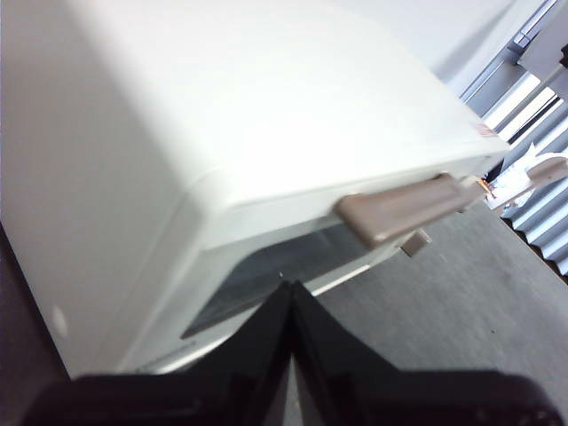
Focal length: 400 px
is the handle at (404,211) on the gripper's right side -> Yes
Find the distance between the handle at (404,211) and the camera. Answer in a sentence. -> Seen from the camera, the handle at (404,211) lies at a depth of 21.4 centimeters.
